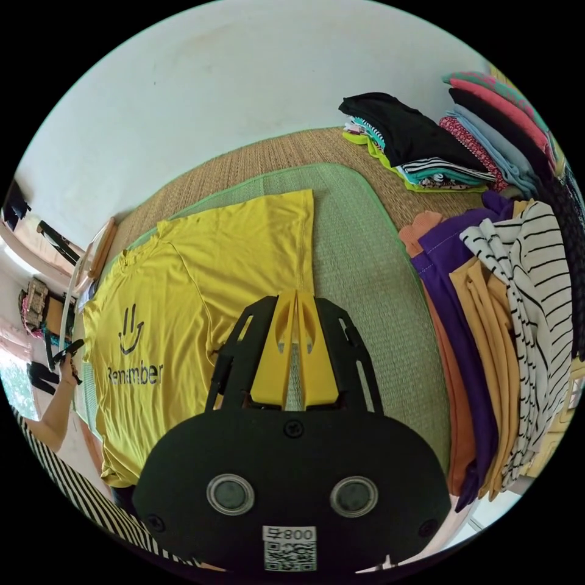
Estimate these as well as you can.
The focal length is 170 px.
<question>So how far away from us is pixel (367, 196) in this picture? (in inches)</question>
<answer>11.6 in</answer>
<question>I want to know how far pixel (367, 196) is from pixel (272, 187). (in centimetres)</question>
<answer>21.7 cm</answer>
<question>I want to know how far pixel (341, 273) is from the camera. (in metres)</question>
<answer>0.257 m</answer>
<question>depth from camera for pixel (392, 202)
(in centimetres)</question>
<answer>28.6 cm</answer>
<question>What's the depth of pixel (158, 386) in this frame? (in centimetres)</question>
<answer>24.4 cm</answer>
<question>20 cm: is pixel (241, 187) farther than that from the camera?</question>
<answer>yes</answer>
